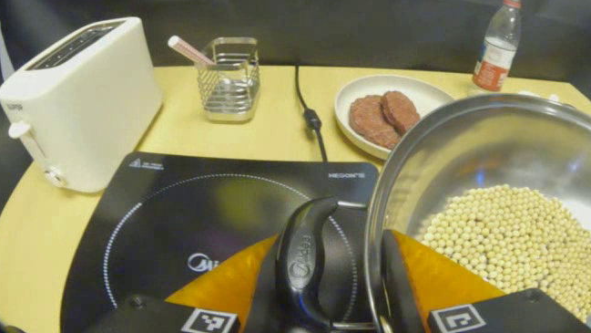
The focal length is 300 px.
**distance camera point [219, 275]
Give it in mm. Leave out the unit.**
113

**distance camera point [294, 74]
Give it in mm. Leave out the unit.**
547

**distance camera point [541, 281]
Give it in mm. Leave out the unit.**
143

**distance camera point [397, 175]
Give it in mm. Leave out the unit.**
163

**distance camera point [262, 26]
Give it in mm. Leave out the unit.**
500

**distance camera point [429, 323]
Give it in mm. Leave out the unit.**
71

**camera to point [300, 39] distance pls
Give it in mm. Leave out the unit.**
525

